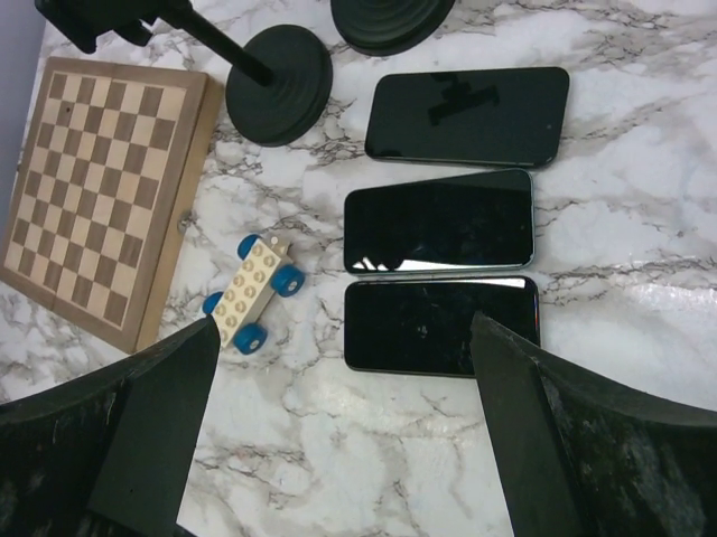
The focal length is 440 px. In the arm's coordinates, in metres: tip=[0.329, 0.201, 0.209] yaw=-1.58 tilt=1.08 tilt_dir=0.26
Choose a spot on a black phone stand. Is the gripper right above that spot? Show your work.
Black phone stand: at (376, 27)
Where the gripper would land: (468, 332)
Offset right in the image ≈ -0.058 m
Offset up in the image ≈ 0.247 m
Image right, in the arm's axes = (cos(yaw), sin(yaw)) = (cos(-1.58), sin(-1.58)) = (-0.009, -1.000)
Image up, in the arm's axes = (-sin(yaw), cos(yaw)) = (1.000, -0.009)
Move = offset right × image right + offset up × image up = -0.058 × (-0.009, -1.000) + 0.247 × (1.000, -0.009) = (0.248, 0.056) m
Target = tip + move = (0.329, 0.201) + (0.248, 0.056) = (0.577, 0.257) m
Distance to move = √(0.248² + 0.056²) = 0.254 m
Lined up (within 0.02 m)? 0.254 ≥ 0.02, so no
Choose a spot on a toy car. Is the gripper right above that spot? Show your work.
Toy car: at (267, 271)
Where the gripper would land: (468, 332)
Offset right in the image ≈ -0.157 m
Offset up in the image ≈ 0.052 m
Image right, in the arm's axes = (cos(yaw), sin(yaw)) = (cos(-1.58), sin(-1.58)) = (-0.009, -1.000)
Image up, in the arm's axes = (-sin(yaw), cos(yaw)) = (1.000, -0.009)
Move = offset right × image right + offset up × image up = -0.157 × (-0.009, -1.000) + 0.052 × (1.000, -0.009) = (0.053, 0.157) m
Target = tip + move = (0.329, 0.201) + (0.053, 0.157) = (0.382, 0.358) m
Distance to move = √(0.053² + 0.157²) = 0.166 m
Lined up (within 0.02 m)? 0.166 ≥ 0.02, so no
